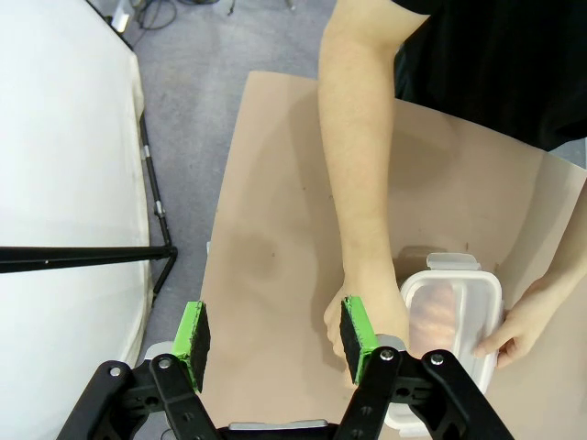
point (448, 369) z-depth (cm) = 9.1
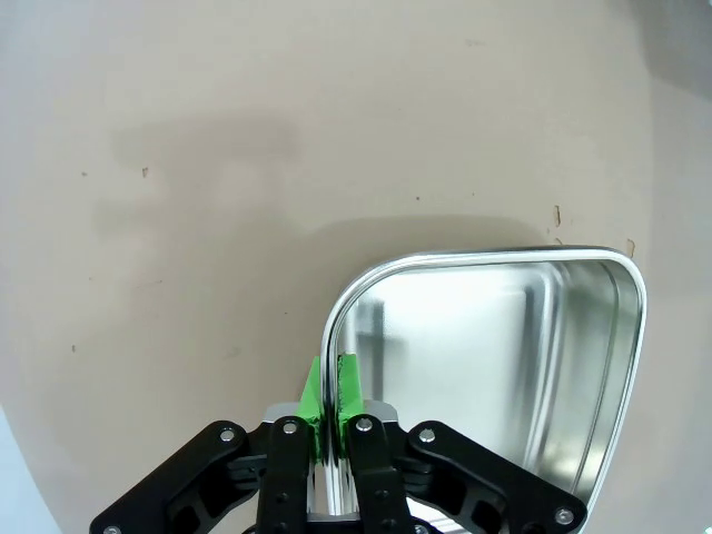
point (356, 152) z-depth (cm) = 16.7
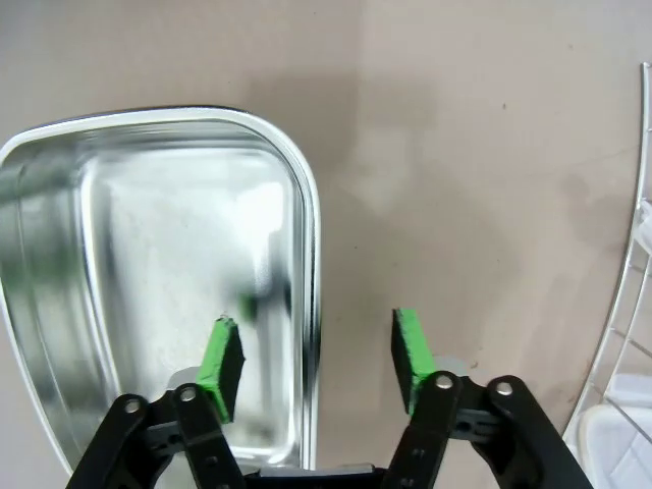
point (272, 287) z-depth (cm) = 15.9
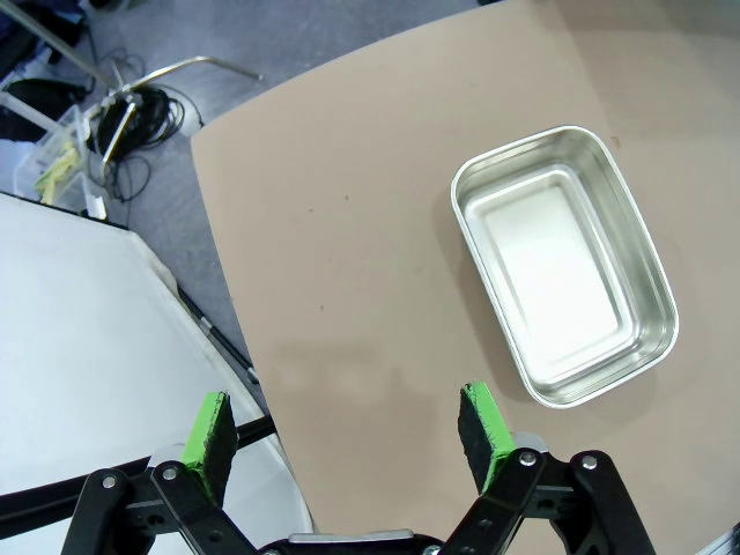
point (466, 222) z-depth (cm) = 30.3
